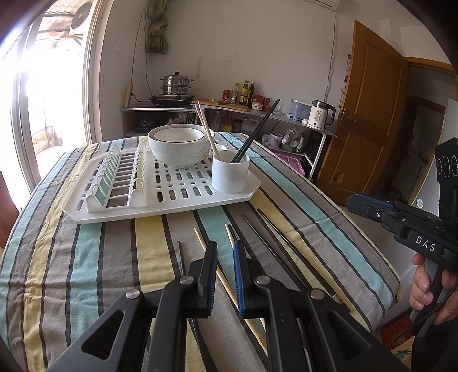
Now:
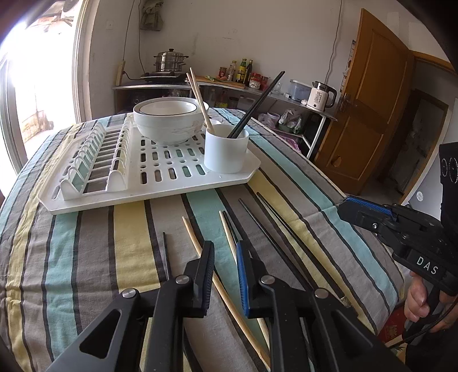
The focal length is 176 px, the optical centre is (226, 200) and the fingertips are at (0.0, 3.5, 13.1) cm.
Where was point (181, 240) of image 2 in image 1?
[194, 247]
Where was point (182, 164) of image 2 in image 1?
[193, 185]
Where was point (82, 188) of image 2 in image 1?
[104, 203]
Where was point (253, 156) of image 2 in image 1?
[254, 177]
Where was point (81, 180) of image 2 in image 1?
[103, 196]
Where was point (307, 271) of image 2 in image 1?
[301, 273]
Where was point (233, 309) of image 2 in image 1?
[238, 309]
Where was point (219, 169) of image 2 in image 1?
[224, 189]
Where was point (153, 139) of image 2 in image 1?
[166, 162]
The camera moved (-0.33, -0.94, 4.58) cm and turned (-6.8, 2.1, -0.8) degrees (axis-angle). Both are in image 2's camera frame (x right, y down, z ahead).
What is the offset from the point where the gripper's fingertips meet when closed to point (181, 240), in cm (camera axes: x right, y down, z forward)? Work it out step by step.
Same point in image 1: (194, 247)
Lens distortion: small
Corrected for the turn = (194, 247) rotated by (6.8, -2.1, 0.8) degrees = (188, 225)
Parallax in y = 225 - 240 = -15 px
Pixels from centre = 225 - 200 = 25 px
Depth = (focal length * move down - pixels from centre * move ahead) / parallax = (176 * (-0.94) - 25 * 4.58) / (-15) = (-165.44 - 114.5) / (-15) = -279.94 / (-15) = 18.7 cm
Right of the camera: about -5.0 cm
Down from the camera: about 4.4 cm
From the fingertips = (right, down, depth) - fingertips = (-5.0, 4.4, 18.7) - (0.0, 3.5, 13.1) = (-5.0, 0.9, 5.6) cm
Would the fingertips close on that exact spot? no
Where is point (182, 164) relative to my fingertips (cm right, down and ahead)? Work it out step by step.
Same point in image 1: (193, 185)
Lens distortion: small
Corrected for the turn = (193, 185) rotated by (6.8, -2.1, 0.8) degrees = (186, 163)
Parallax in x = 186 - 182 = 4 px, too small to triangulate
Depth: about 28.7 cm
Right of the camera: about -7.5 cm
Down from the camera: about -6.1 cm
From the fingertips = (right, down, depth) - fingertips = (-7.5, -6.1, 28.7) - (0.0, 3.5, 13.1) = (-7.5, -9.6, 15.6) cm
Would the fingertips close on that exact spot? no
